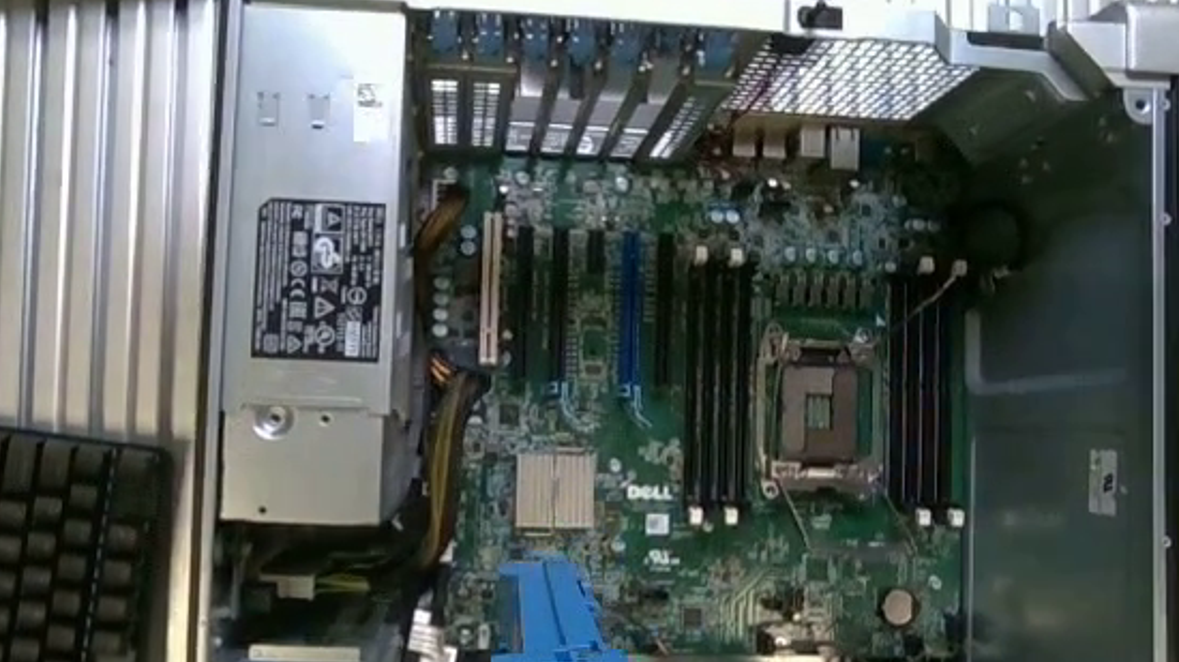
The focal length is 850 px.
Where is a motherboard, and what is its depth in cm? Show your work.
Pixel: (719, 418)
Opposite edges: (698, 168), (698, 652)
Span in the image = 652 − 168 = 484 px
Actual span ≈ 28.4 cm
Depth = focal length × actual span ÷ span in the image = 850 × 28.4 ÷ 484 = 49.9 cm
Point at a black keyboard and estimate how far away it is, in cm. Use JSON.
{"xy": [43, 532], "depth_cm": 45.3}
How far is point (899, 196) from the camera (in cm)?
50.5
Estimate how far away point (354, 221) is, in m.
0.337
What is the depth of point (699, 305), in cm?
49.4
